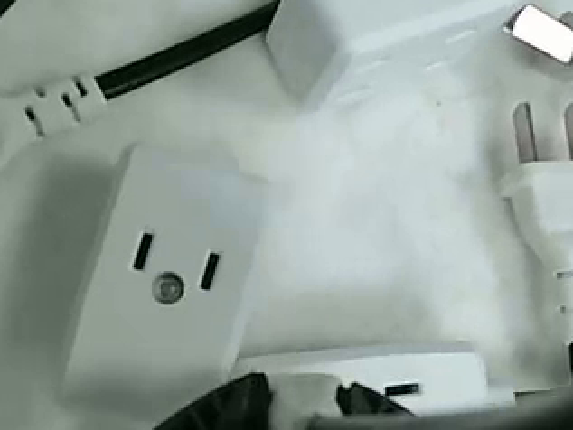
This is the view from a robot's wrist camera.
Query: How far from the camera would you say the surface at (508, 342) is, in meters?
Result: 0.174
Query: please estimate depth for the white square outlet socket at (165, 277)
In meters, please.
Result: 0.146
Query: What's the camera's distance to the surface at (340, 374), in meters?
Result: 0.159
